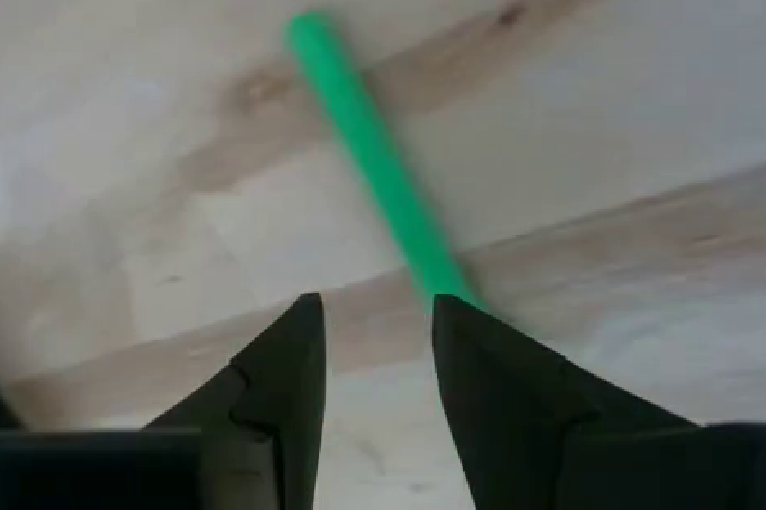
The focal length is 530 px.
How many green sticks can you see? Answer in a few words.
Just one.
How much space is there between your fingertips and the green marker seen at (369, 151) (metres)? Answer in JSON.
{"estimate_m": 0.037}
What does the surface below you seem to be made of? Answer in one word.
Wood
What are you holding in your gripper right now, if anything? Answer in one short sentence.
I'm not holding anything; my fingers are open.
